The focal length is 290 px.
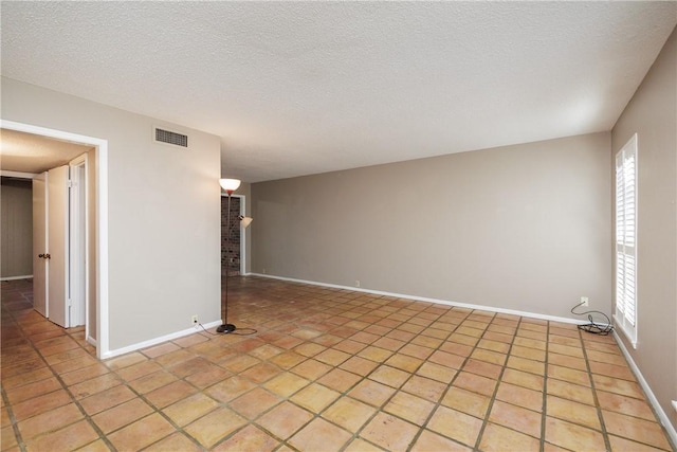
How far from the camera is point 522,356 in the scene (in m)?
2.92

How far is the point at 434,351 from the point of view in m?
3.01

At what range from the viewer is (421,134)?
3.79 meters

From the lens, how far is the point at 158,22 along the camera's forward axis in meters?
1.69

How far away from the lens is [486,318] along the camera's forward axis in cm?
413

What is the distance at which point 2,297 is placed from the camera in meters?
5.15

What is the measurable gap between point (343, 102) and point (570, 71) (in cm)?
181

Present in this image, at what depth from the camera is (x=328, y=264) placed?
6.30m

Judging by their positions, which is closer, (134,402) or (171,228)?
(134,402)

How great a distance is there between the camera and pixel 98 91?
2.56 metres

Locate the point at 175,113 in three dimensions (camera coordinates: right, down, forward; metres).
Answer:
(-1.70, -1.17, 3.06)

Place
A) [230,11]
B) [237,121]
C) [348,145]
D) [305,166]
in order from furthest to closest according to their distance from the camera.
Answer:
[305,166] > [348,145] > [237,121] > [230,11]

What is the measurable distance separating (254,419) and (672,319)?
2.69m

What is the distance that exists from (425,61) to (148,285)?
11.1ft

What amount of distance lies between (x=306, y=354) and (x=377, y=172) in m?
3.65

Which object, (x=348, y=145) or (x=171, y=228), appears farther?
(x=348, y=145)

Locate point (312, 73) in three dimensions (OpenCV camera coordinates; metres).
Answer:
(-0.20, -1.18, 2.27)

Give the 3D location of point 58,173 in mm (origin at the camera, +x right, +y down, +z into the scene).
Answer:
(-3629, -686, 3814)

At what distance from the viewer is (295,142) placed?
4.13 meters

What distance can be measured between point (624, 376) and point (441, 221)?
2.80 m

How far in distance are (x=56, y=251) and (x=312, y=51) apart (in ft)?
14.1

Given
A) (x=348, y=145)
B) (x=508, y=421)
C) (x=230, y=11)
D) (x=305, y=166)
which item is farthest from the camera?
(x=305, y=166)

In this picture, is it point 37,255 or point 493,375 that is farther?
point 37,255
